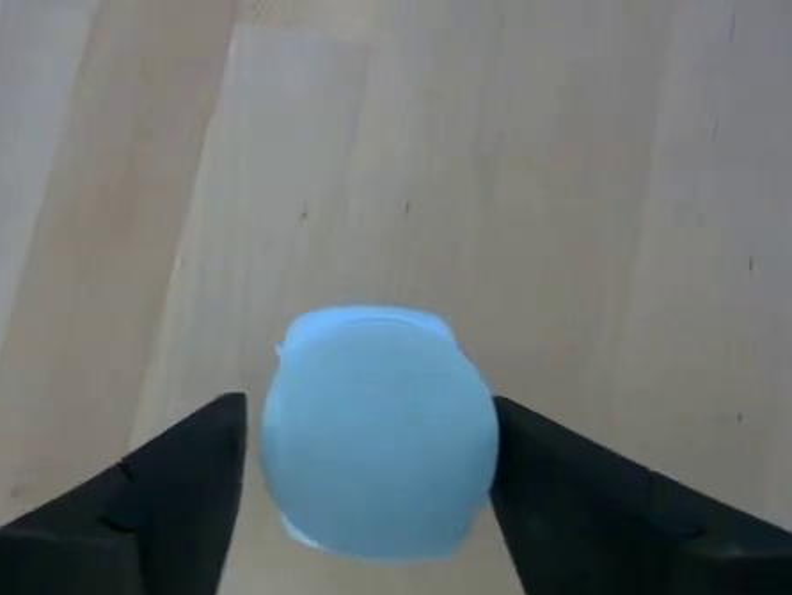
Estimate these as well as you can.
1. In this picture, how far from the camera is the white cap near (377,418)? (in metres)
0.094 m
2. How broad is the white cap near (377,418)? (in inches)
1.5 in
